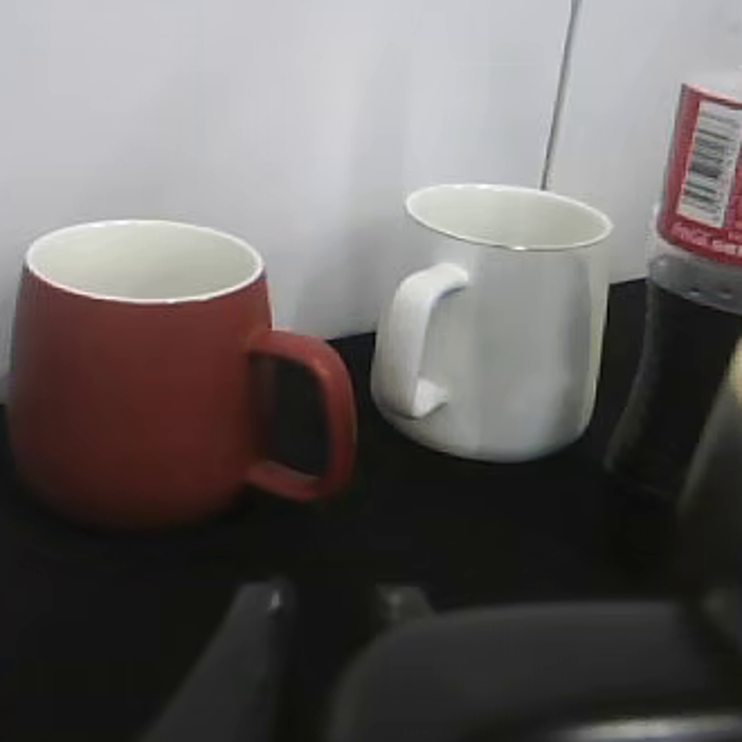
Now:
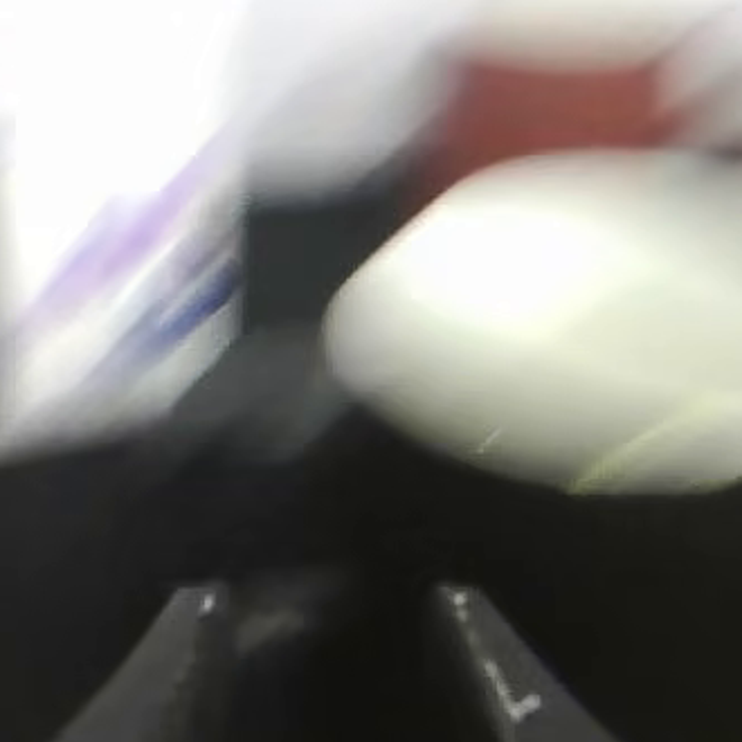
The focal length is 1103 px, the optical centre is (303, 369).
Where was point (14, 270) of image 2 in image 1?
out of view
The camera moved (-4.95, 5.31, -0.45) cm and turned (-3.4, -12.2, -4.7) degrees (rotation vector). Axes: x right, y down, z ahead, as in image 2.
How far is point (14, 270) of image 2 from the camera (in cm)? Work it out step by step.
Same point in image 1: out of view, so can't triangulate
Depth by eye ≈ 26.5 cm
